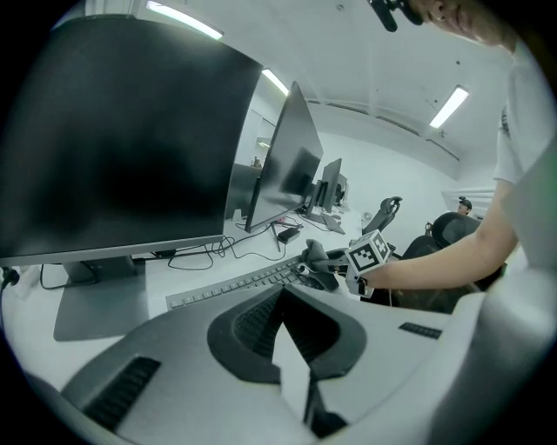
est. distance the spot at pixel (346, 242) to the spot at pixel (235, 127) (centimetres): 79.9
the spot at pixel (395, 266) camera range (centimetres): 23.1
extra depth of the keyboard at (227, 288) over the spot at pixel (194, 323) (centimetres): 19.5
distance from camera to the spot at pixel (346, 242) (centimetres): 75.2
